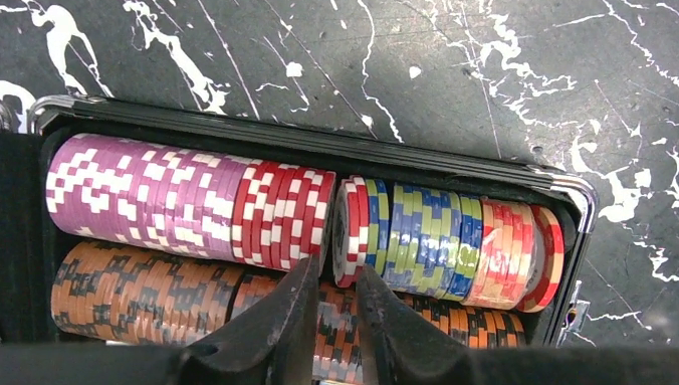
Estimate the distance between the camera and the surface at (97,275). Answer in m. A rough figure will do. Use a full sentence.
The camera sees the surface at (97,275) at a depth of 0.16m.
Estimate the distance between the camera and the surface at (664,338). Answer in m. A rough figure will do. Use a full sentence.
The camera sees the surface at (664,338) at a depth of 0.19m.
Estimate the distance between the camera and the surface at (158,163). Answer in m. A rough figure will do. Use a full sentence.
The camera sees the surface at (158,163) at a depth of 0.15m.
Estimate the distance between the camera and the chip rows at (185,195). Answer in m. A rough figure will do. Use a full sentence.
The camera sees the chip rows at (185,195) at a depth of 0.15m.
